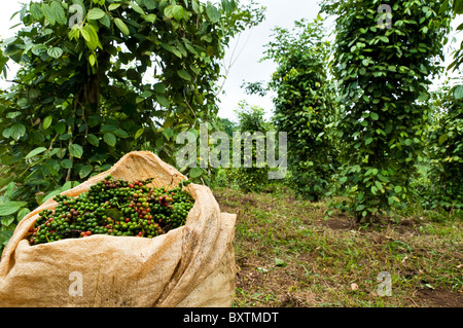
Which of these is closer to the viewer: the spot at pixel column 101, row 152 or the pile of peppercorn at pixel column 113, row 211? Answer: The pile of peppercorn at pixel column 113, row 211
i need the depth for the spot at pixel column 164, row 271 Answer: Approximately 89.4 cm
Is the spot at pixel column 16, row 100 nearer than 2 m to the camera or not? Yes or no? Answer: Yes
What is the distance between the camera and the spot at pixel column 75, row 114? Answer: Approximately 122.4 cm
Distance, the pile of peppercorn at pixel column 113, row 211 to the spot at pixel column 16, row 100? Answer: Approximately 54.1 cm
